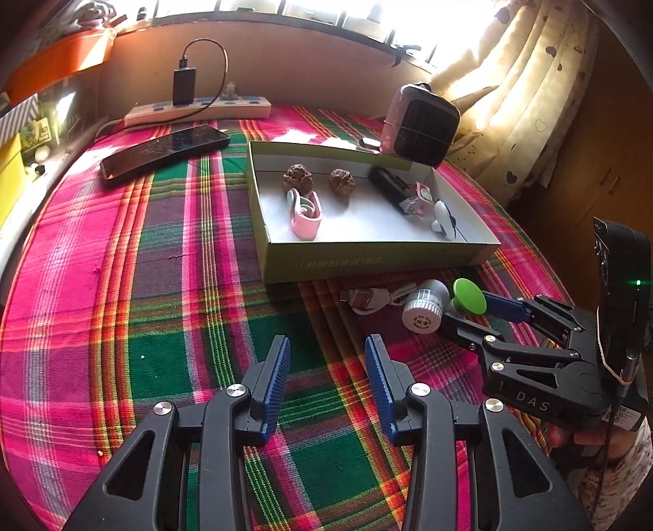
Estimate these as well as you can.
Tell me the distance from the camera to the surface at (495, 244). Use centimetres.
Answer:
21.4 centimeters.
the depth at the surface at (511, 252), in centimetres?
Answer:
30.4 centimeters, roughly.
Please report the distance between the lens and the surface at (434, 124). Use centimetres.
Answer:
I'd estimate 30.3 centimeters.
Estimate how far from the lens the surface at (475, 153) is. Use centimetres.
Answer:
Maybe 65.7 centimeters.
